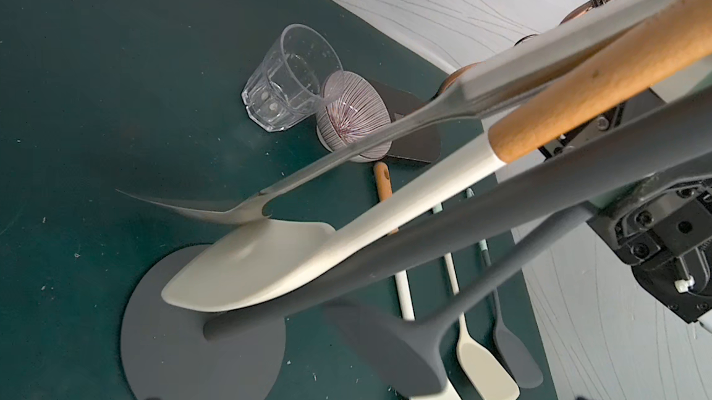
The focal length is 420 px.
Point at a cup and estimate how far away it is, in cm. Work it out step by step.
Location: (284, 87)
Opposite edges: (260, 126), (322, 37)
Span in pixels = √((322 - 260)² + (126 - 37)²) = 108 px
Physical span ≈ 11.2 cm
Depth = focal length × physical span / span in pixels = 420 × 11.2 / 108 = 43.6 cm
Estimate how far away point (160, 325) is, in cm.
31.9
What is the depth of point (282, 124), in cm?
45.8
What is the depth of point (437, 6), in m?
0.739
